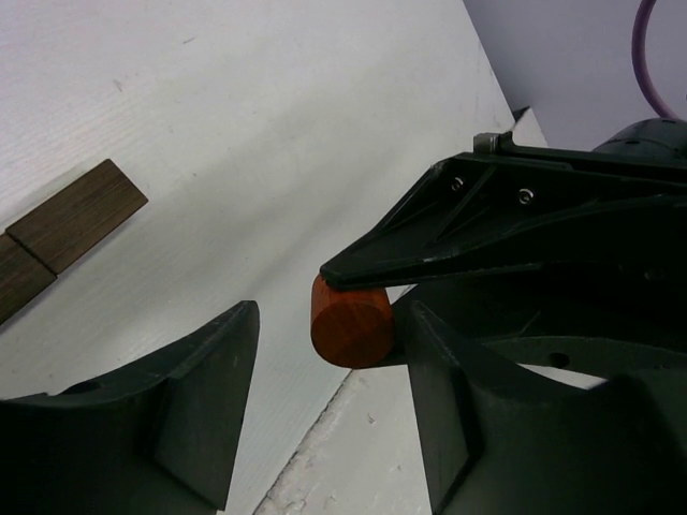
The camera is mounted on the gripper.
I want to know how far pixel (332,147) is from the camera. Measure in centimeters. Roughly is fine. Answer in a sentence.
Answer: Looking through the camera, pixel (332,147) is about 38 cm away.
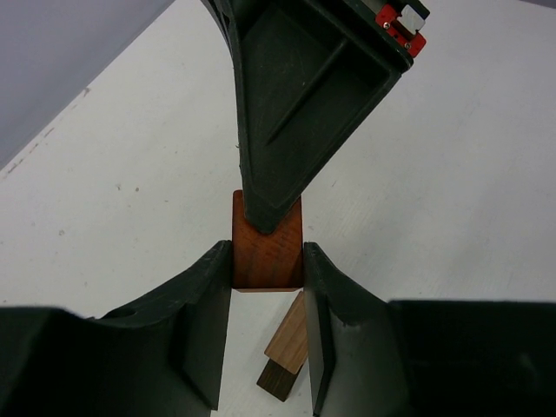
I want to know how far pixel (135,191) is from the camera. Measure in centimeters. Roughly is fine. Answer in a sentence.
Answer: Looking through the camera, pixel (135,191) is about 45 cm away.
